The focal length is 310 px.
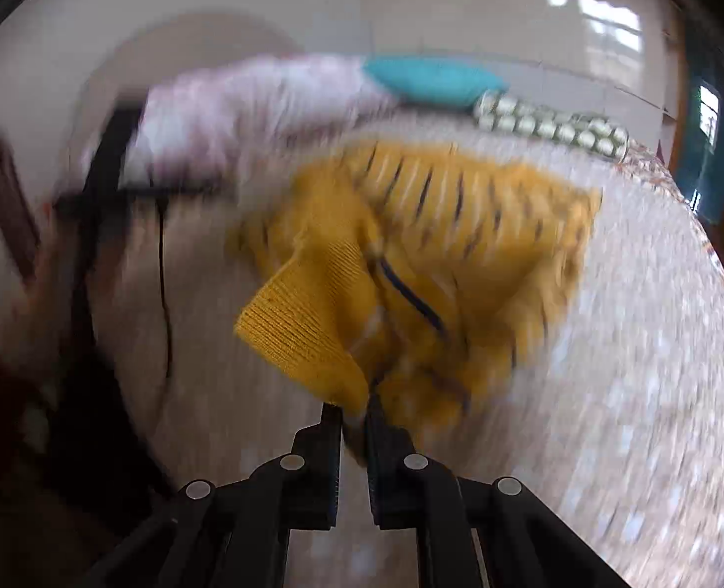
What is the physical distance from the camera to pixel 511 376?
18.5 cm

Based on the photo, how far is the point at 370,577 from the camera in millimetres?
109

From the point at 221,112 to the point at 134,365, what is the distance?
546 millimetres

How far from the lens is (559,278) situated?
8.64 inches

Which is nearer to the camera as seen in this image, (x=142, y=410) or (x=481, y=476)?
(x=481, y=476)

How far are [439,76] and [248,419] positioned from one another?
882 mm

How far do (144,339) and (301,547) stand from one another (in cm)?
24.3

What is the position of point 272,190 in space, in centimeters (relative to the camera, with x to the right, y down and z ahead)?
(-14.5, -17.3, 46.7)

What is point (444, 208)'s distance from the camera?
0.308 m

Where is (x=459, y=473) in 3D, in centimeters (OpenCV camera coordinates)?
(5.7, 10.0, 14.6)

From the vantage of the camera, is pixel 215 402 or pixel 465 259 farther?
pixel 465 259

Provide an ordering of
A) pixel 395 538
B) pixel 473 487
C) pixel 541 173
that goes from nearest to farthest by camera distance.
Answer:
pixel 473 487, pixel 395 538, pixel 541 173

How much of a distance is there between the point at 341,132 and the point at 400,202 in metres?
0.560

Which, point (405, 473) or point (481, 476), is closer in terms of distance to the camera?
point (405, 473)

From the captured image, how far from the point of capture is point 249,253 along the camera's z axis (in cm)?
32.6

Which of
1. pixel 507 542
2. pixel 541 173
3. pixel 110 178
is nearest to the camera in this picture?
pixel 507 542

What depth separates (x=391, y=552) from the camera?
0.389 ft

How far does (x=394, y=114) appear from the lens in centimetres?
88.0

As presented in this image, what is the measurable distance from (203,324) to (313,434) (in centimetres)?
21.1

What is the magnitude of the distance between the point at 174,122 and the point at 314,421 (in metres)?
0.657

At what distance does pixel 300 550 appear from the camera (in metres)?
0.124

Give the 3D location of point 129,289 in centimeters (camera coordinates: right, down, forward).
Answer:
(-29.5, -1.4, 30.8)

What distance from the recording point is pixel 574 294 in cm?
23.1
